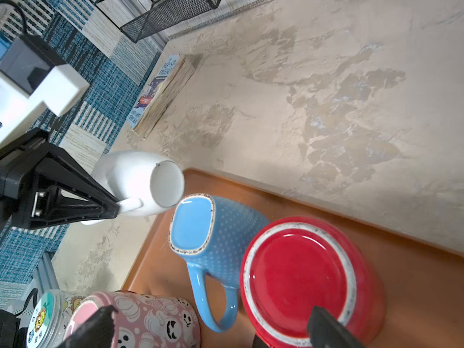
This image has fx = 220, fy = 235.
When the red glazed mug near [306, 268] is pulled away from the white mug near [139, 176], which side of the red glazed mug near [306, 268] goes first, left or right? Answer in JSON.
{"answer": "right"}
Were this image turned on its side counterclockwise, would the white mug near [139, 176] be shown below or above the red glazed mug near [306, 268]? Answer in JSON.
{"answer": "below"}
Sorting items by how far they are from the camera, farthest first, does the red glazed mug near [306, 268] come after the white mug near [139, 176]? Answer in JSON.
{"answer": "yes"}
With only the camera's flash lighting them and equally reflective surfaces, which should I tell someone will look brighter, the red glazed mug near [306, 268] or the white mug near [139, 176]? Answer in JSON.
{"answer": "the red glazed mug"}
